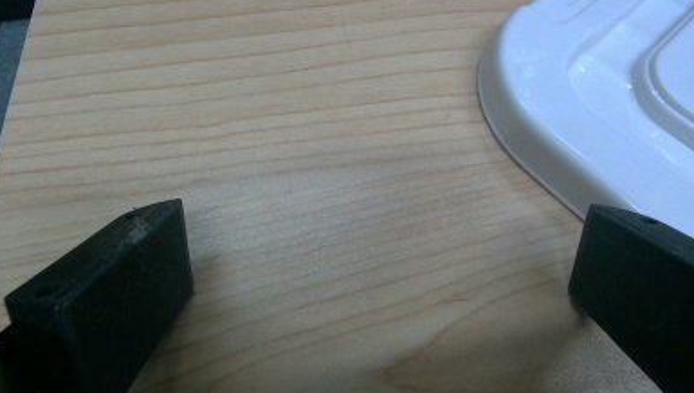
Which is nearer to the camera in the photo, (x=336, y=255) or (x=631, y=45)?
(x=336, y=255)

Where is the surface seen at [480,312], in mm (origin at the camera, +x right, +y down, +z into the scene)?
(33, 29, 96)

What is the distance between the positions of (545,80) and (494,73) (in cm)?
1.4

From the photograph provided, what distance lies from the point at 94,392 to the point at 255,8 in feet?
0.417

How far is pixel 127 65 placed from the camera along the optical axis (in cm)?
12.9

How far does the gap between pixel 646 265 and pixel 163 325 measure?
0.090 metres

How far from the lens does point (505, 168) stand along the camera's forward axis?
0.373 ft

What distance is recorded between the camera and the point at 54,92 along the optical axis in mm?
123

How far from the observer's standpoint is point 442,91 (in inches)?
4.93

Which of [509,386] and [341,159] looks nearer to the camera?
[509,386]

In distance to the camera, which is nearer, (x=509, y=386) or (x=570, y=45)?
(x=509, y=386)

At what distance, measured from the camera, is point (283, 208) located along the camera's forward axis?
0.353ft

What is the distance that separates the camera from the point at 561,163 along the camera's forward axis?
0.336 ft

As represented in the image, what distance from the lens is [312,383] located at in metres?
0.089

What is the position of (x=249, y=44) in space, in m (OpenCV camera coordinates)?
(-0.033, -0.052, 0.133)

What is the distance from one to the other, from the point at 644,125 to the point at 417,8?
8.2 cm

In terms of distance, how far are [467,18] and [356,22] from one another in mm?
40

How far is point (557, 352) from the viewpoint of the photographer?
92mm

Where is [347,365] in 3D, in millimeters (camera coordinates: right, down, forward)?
(0, 39, 90)

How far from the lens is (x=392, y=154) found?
0.378 ft

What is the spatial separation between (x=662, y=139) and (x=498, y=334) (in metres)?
0.073
